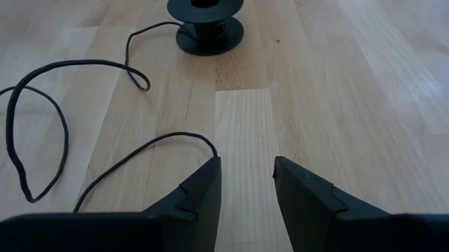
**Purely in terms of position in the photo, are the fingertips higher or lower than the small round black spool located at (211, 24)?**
lower

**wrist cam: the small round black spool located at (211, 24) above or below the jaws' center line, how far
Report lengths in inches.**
up by 2.7

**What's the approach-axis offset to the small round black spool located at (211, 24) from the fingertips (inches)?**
4.1

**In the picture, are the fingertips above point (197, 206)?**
yes

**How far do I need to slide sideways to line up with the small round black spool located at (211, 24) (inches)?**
left by 0.9

